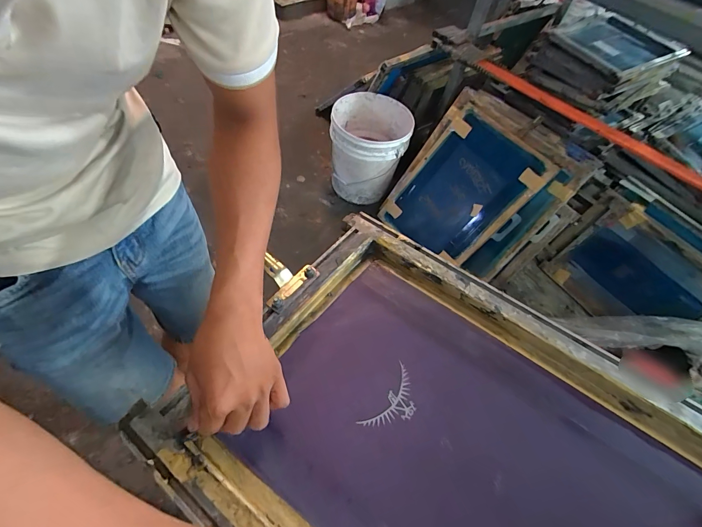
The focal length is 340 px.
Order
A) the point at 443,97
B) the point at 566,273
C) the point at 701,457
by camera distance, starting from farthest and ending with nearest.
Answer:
the point at 443,97 → the point at 566,273 → the point at 701,457

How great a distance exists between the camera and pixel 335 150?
1.410m

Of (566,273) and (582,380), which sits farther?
(566,273)

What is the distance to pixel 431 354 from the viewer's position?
1.489ft

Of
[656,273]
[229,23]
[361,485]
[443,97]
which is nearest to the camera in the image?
[229,23]

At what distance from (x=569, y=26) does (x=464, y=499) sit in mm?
1955

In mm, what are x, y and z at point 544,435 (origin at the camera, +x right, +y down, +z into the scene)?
(225, 200, 395)

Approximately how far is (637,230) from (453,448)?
1294mm

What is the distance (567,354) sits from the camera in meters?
0.436

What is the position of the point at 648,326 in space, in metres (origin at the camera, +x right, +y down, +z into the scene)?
(1.084, 0.230, 1.239)

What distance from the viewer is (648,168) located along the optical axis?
58.42 inches

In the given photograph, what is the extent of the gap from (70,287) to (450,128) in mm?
1261

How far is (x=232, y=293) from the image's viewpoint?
1.069 ft

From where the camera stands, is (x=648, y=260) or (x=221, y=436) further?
(x=648, y=260)

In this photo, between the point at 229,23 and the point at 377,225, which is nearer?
the point at 229,23

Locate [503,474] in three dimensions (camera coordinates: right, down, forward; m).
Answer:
(0.168, 0.231, 0.374)

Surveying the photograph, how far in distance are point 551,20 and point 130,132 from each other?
214.3cm

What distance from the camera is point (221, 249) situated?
34.6 cm

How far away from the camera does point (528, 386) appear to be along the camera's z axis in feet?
1.413

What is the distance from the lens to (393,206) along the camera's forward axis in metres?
1.449

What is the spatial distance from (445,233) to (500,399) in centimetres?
98.1

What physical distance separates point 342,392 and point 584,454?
0.924 ft

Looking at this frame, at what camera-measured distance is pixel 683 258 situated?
1183 mm
